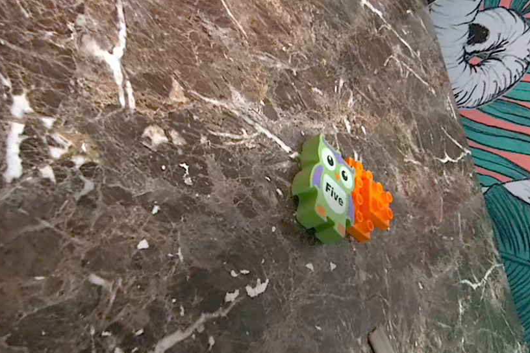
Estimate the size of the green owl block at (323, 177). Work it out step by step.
True span ≈ 7.6 cm
Opposite edges: (323, 136), (323, 241)
Span in pixels = 241 - 136 = 105 px
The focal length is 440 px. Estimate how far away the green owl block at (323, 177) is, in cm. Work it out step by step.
Depth = focal length × true span / span in pixels = 440 × 7.6 / 105 = 31.8 cm
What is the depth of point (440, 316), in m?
0.46
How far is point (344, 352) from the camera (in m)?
0.32
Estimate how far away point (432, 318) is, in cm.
44.2
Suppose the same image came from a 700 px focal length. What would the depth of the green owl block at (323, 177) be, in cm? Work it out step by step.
Depth = focal length × true span / span in pixels = 700 × 7.6 / 105 = 50.7 cm
